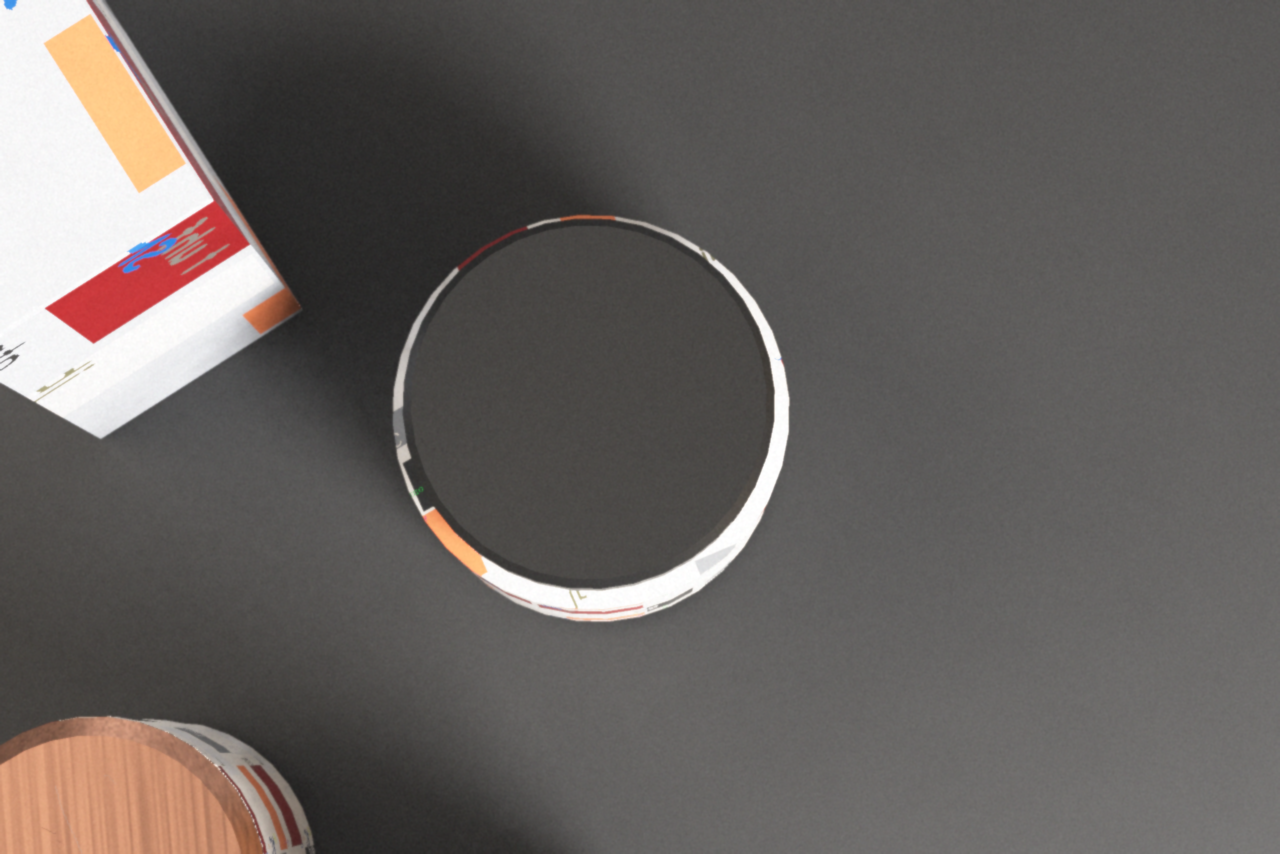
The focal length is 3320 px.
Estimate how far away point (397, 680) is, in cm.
81.5
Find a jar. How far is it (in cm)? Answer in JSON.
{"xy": [591, 416], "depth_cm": 72.6}
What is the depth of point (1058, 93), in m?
0.83
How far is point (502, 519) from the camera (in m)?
0.72
